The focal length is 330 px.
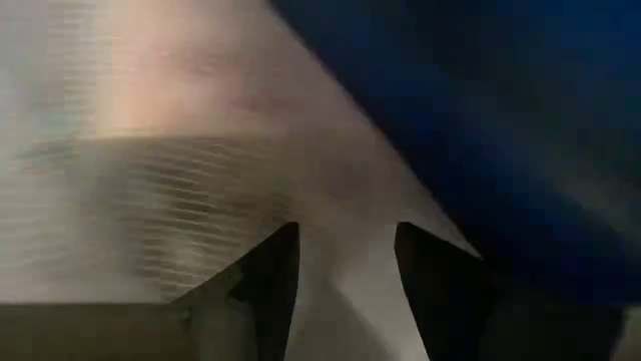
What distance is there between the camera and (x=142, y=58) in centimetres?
12.4

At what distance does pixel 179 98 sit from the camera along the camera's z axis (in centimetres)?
12.6

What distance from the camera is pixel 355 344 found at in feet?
0.406

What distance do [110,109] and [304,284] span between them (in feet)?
0.323

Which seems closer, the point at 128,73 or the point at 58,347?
the point at 58,347

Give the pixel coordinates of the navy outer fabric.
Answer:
(501, 110)

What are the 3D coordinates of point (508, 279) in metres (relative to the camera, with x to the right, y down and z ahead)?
(0.039, 0.020, 0.066)

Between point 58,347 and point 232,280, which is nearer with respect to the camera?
point 58,347

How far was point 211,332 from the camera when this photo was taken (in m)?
0.040

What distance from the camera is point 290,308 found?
8.8 cm

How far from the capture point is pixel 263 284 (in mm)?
65

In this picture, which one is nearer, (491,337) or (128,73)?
(491,337)

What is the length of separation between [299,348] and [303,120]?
0.289ft

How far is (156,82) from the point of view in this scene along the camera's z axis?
0.125 m

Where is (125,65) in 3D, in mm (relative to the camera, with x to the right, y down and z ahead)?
(-75, -45, 123)

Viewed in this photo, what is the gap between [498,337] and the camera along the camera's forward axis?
0.182 ft

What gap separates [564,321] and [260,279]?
5.1 cm

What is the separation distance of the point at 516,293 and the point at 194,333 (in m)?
0.057
